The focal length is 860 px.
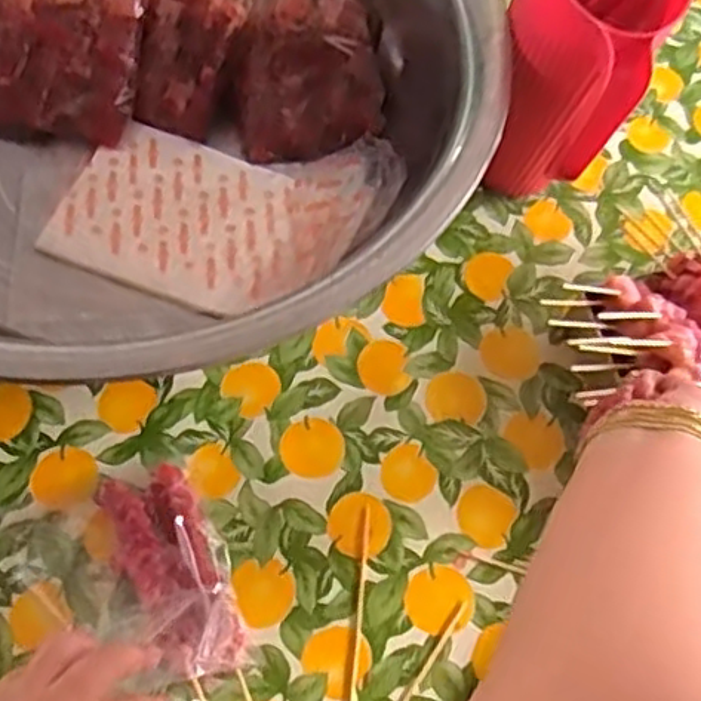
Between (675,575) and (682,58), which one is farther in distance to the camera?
(682,58)

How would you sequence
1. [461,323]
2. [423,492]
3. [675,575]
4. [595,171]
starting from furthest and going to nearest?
[595,171]
[461,323]
[423,492]
[675,575]

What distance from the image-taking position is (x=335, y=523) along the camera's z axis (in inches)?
24.89

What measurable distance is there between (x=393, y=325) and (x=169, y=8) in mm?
342

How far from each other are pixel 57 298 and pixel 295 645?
0.326m

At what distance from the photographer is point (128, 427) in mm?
645

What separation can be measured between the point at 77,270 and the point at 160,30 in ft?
0.754

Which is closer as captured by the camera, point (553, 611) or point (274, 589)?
point (553, 611)

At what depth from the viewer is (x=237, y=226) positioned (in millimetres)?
719

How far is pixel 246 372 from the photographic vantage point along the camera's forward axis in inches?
26.64

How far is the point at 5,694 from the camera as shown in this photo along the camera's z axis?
46.2cm

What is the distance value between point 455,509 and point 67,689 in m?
0.305

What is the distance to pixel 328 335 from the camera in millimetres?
700

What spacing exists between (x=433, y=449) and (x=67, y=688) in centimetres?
31.7

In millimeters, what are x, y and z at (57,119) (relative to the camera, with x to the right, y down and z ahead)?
(-259, -204, 734)

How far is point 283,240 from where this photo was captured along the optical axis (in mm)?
711

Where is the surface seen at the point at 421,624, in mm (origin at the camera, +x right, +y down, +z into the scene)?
(48, 189, 609)

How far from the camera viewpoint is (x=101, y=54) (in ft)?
2.408

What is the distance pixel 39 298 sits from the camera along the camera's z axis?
678mm

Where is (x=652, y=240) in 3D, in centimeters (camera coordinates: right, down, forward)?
(26.3, -9.7, 76.7)

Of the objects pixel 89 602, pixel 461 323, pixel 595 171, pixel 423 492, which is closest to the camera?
pixel 89 602

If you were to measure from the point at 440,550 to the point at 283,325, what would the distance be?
0.215 m

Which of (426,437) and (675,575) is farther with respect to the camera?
(426,437)
